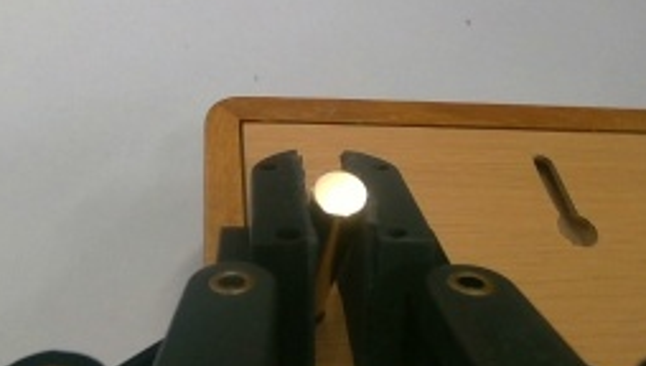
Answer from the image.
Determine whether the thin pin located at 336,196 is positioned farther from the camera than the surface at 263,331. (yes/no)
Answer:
Yes.
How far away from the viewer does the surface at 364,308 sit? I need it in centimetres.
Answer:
8.6 cm.
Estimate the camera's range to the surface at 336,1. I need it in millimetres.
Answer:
258 mm.
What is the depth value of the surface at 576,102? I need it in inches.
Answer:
9.6 in.
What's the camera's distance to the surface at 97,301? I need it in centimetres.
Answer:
15.4 cm.
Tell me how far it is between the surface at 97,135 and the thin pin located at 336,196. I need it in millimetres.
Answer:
125 mm.
